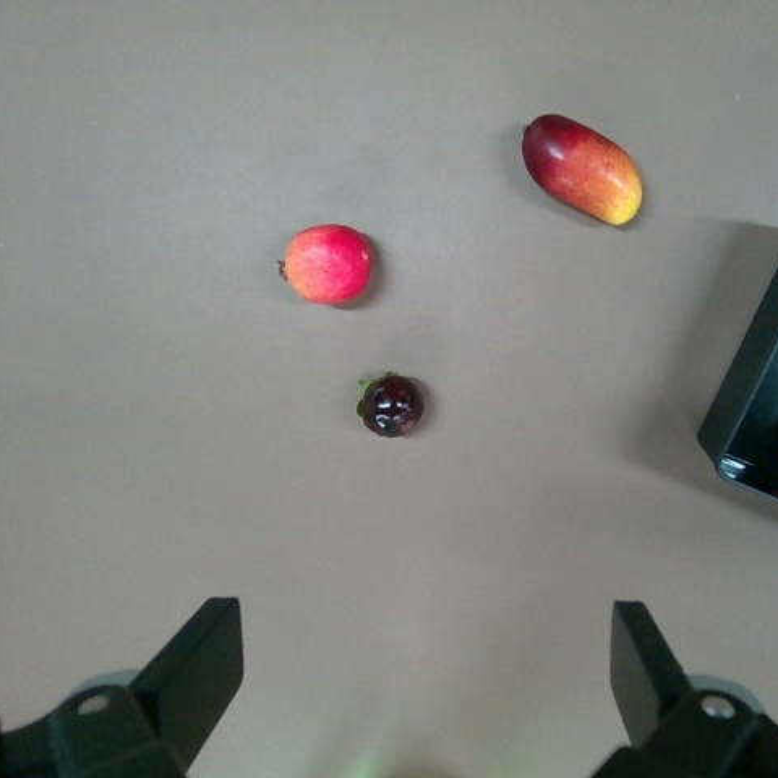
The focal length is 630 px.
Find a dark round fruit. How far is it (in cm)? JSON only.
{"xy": [391, 406], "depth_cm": 59.2}
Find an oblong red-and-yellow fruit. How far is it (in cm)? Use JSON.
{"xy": [582, 167], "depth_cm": 53.7}
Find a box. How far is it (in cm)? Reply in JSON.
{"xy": [762, 365], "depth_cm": 52.1}
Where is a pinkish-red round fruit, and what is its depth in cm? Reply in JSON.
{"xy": [326, 263], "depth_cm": 55.9}
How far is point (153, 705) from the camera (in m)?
0.112
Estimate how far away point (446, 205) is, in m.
0.605
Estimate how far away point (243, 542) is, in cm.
67.8
